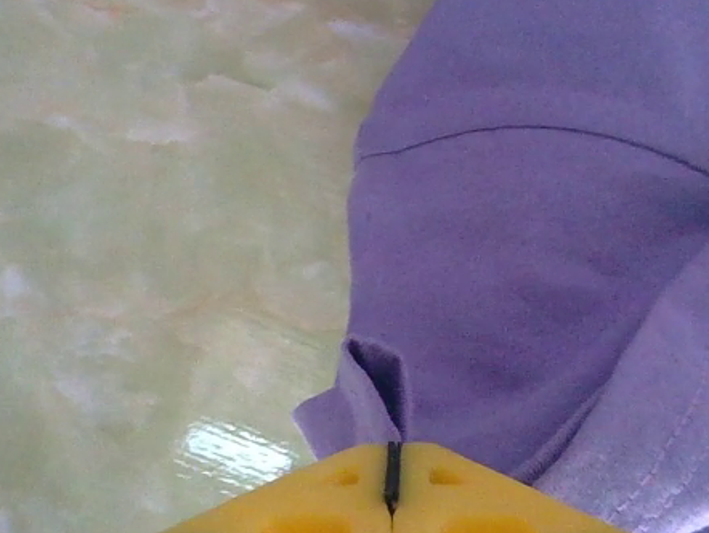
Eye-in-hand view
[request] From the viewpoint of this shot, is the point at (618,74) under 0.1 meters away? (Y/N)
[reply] N
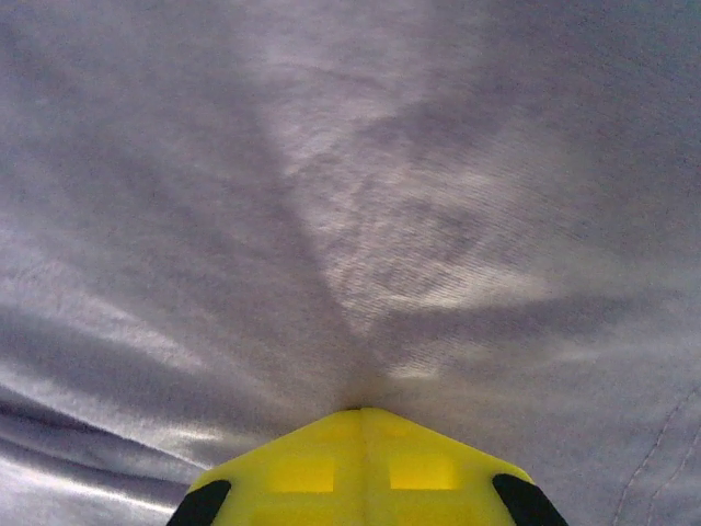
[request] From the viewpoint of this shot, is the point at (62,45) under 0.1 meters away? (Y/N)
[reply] Y
